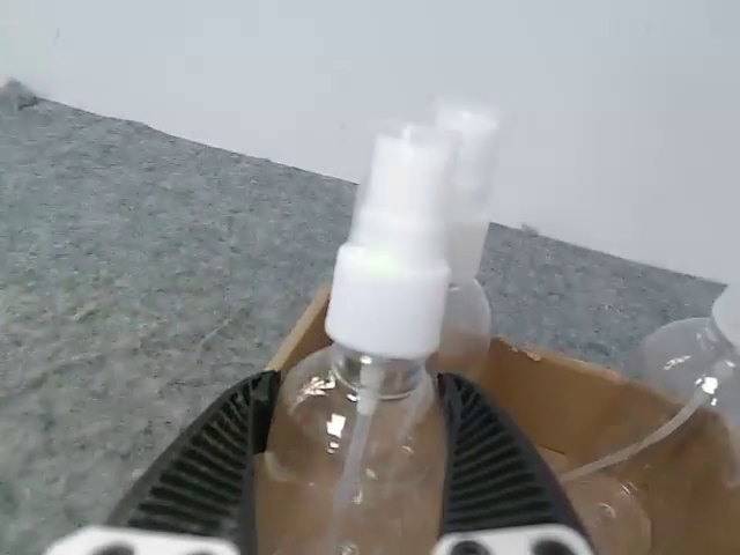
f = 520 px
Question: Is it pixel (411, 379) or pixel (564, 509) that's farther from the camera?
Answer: pixel (411, 379)

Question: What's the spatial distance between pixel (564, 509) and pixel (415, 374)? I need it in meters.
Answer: 0.042 metres

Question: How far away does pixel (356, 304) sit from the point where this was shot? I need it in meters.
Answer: 0.112 metres

